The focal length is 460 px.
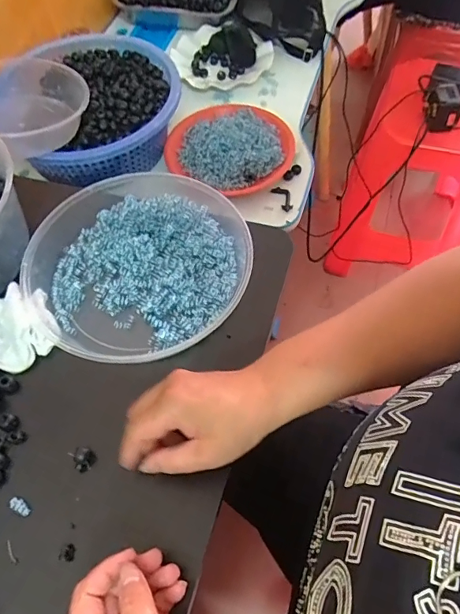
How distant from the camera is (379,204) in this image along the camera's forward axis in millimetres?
1181

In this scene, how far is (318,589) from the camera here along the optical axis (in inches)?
9.91

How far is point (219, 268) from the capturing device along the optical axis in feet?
1.560

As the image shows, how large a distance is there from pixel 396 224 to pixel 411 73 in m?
0.364

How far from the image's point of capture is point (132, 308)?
46.3cm

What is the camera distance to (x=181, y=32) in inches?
34.36

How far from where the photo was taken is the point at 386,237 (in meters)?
1.235

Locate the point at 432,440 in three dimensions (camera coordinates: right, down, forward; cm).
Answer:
(10.7, 7.1, 24.2)

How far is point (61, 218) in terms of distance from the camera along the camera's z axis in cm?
49.3

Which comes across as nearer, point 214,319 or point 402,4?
point 214,319

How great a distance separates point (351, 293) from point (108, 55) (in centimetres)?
89.8

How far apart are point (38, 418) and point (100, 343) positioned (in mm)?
126

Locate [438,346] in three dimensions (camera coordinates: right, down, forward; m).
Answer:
(0.160, 0.030, 0.353)

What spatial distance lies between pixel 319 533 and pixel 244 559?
864mm

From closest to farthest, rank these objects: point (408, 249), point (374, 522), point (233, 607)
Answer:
point (374, 522)
point (233, 607)
point (408, 249)

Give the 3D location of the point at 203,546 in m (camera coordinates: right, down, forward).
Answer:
(-0.022, 0.193, 0.367)

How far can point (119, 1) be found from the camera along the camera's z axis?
87.5 centimetres

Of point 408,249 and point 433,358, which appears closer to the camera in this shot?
point 433,358

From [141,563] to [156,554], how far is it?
0.012 m

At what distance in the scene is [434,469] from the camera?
0.752ft

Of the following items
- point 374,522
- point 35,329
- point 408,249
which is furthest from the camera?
point 408,249

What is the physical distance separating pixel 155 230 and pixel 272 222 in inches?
7.97

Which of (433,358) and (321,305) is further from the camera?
(321,305)
